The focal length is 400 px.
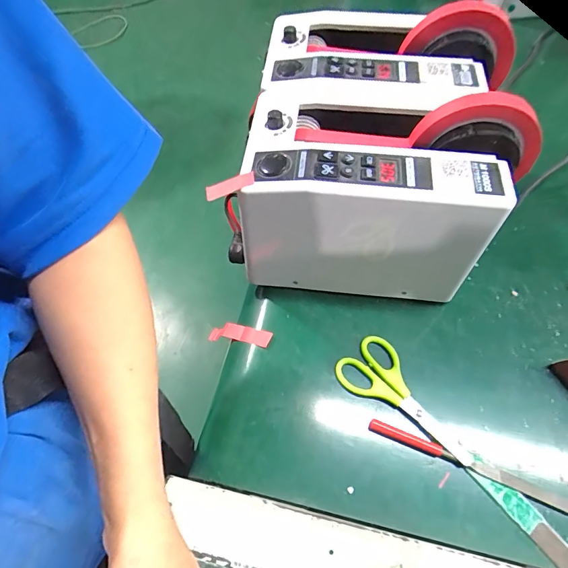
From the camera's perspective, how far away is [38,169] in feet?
0.669

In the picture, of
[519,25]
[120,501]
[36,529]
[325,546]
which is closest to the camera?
[120,501]

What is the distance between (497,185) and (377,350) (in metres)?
0.176

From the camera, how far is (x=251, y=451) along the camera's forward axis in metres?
0.340

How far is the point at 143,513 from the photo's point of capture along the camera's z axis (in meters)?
0.216

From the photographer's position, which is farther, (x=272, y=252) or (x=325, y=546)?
(x=272, y=252)

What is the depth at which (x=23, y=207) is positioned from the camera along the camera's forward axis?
209 mm

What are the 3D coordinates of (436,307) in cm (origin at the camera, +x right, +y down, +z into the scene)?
(15.6, 2.4, 40.9)

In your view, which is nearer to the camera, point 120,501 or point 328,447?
point 120,501

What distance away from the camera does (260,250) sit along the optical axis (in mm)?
373

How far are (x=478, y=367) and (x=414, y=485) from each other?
0.125 meters

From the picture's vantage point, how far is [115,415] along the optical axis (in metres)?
0.224

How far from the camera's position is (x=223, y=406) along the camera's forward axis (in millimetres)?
370

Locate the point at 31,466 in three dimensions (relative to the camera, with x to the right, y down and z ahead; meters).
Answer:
(-0.159, 0.115, 0.253)

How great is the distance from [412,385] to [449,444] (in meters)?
0.055

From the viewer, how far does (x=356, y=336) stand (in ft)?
1.280

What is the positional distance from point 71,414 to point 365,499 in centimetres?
23.4

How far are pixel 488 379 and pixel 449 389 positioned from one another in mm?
38

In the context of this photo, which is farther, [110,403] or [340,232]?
[340,232]

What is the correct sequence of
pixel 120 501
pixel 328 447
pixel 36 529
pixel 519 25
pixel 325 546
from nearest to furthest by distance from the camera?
pixel 120 501, pixel 36 529, pixel 325 546, pixel 328 447, pixel 519 25

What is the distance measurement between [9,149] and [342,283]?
11.30 inches

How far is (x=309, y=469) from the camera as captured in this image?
33.3 cm

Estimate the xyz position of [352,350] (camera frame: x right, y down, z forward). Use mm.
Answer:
(66, 65, 386)
